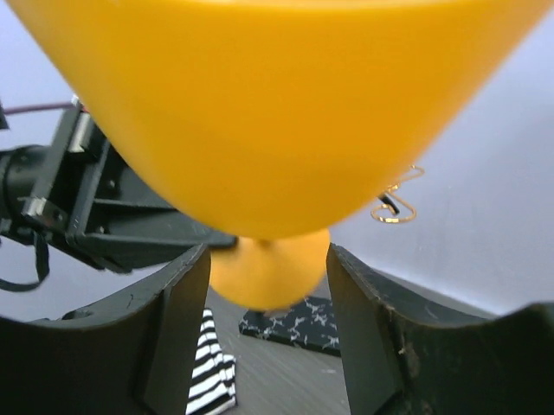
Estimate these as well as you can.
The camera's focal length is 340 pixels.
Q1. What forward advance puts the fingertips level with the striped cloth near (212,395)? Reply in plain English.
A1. Counting only the direction the gripper points, the striped cloth is ahead of the jaw tips by 31 mm.

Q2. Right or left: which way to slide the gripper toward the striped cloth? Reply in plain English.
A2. To center on the striped cloth, the arm must translate left.

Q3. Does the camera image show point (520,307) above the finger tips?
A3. No.

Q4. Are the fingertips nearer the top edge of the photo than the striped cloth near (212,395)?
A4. Yes.

